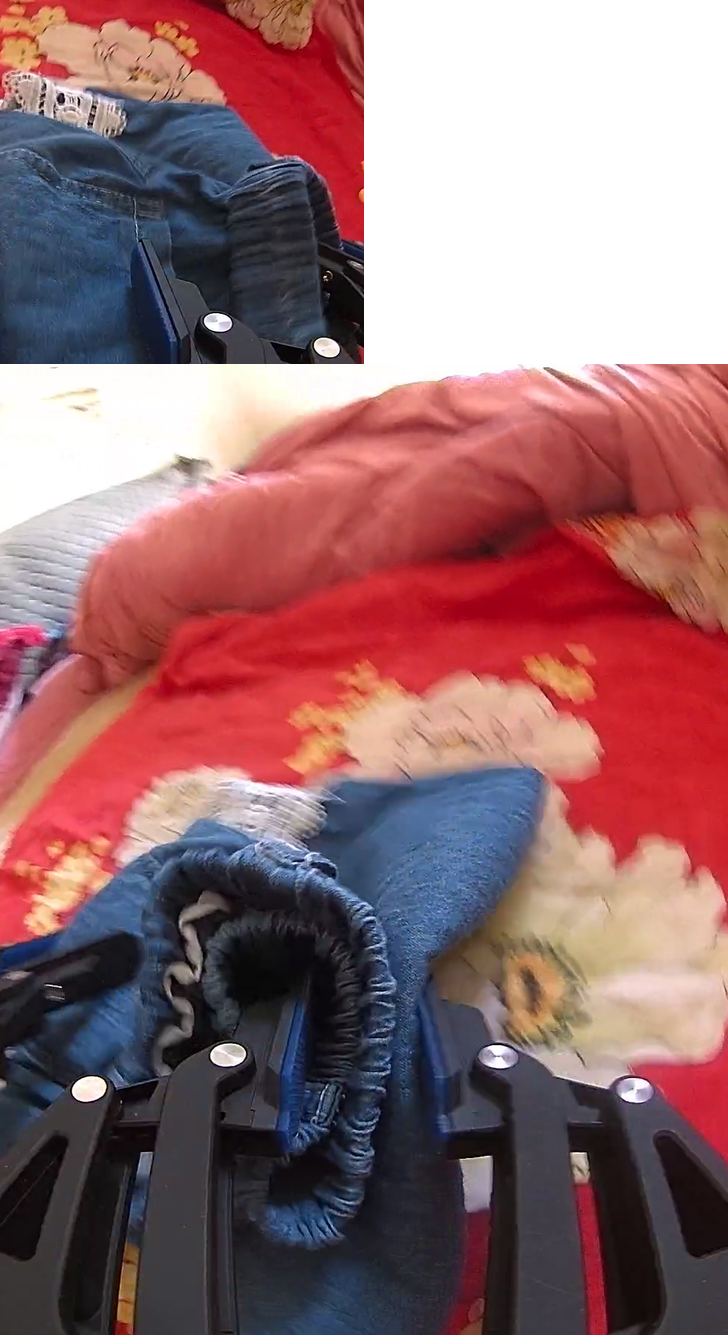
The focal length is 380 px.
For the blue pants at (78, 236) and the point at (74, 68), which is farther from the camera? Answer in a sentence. Between the blue pants at (78, 236) and the point at (74, 68), the one lying at greater depth is the point at (74, 68).
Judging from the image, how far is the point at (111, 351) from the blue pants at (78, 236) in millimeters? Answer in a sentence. The estimated distance from the blue pants at (78, 236) to the point at (111, 351) is 42 mm.
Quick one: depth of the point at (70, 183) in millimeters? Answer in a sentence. The distance from the camera to the point at (70, 183) is 137 mm.
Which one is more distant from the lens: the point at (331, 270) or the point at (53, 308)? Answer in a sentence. For the point at (331, 270) versus the point at (53, 308), the deeper object is the point at (331, 270).
